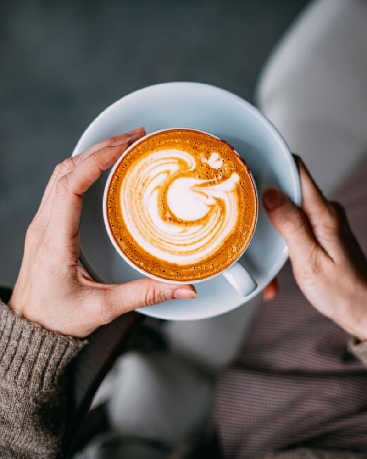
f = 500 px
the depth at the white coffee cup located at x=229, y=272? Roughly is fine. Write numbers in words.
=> Three hundred six millimetres
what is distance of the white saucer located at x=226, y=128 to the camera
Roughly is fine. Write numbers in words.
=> Three hundred thirty-seven millimetres
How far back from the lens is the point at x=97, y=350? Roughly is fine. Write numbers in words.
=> Three hundred twenty-three millimetres
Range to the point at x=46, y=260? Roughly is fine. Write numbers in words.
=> Three hundred fourteen millimetres
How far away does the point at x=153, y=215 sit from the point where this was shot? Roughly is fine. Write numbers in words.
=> Three hundred eight millimetres
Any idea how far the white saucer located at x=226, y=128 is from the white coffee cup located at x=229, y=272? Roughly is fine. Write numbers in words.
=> One hundred millimetres
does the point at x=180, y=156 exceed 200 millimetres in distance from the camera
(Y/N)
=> Y
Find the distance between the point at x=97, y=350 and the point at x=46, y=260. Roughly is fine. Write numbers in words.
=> Sixty-seven millimetres
